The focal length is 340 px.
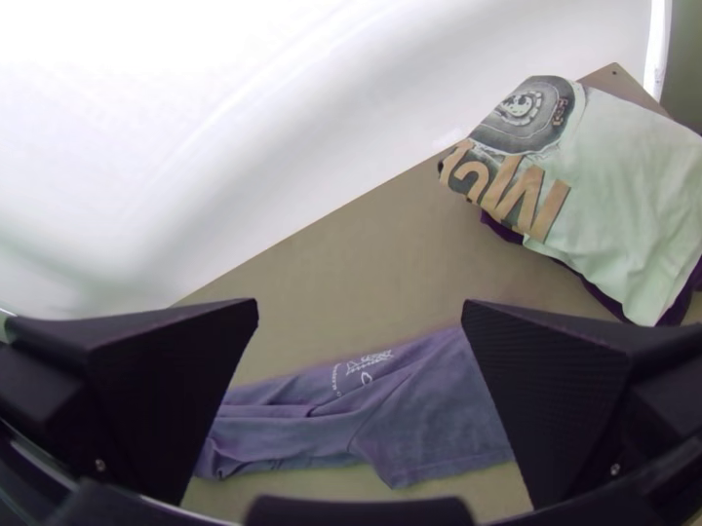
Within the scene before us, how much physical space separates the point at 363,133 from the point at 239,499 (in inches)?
25.57

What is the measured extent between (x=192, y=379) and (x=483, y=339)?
82mm

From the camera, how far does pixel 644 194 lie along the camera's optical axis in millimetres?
211

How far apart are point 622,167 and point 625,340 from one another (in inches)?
11.20

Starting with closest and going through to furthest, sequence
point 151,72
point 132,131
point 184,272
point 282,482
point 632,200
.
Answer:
point 632,200, point 151,72, point 132,131, point 282,482, point 184,272

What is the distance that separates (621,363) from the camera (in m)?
0.040

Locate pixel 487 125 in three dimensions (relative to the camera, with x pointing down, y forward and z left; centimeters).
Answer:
(-15.3, 33.3, -15.4)

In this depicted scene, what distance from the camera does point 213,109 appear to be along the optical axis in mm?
385

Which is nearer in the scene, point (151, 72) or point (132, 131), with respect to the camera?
point (151, 72)

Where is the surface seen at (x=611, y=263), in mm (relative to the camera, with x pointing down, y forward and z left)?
(9, 242, -240)

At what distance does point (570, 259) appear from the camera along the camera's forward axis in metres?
0.268

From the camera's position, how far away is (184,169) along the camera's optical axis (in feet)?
1.505

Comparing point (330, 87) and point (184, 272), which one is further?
point (184, 272)

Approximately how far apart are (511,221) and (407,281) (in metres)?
0.160

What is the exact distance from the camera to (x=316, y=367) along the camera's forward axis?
0.452m

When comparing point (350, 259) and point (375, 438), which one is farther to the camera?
point (350, 259)

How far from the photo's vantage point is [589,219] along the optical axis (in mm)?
253

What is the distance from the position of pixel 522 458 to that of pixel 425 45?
0.450 m

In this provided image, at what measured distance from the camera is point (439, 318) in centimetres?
38.0

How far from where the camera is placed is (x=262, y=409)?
457 mm

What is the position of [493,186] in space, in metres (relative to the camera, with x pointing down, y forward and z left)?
(-0.073, 0.305, -0.142)

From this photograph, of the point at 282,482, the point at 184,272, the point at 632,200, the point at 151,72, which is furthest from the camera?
the point at 184,272

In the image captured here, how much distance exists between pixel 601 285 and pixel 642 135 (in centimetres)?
15.1
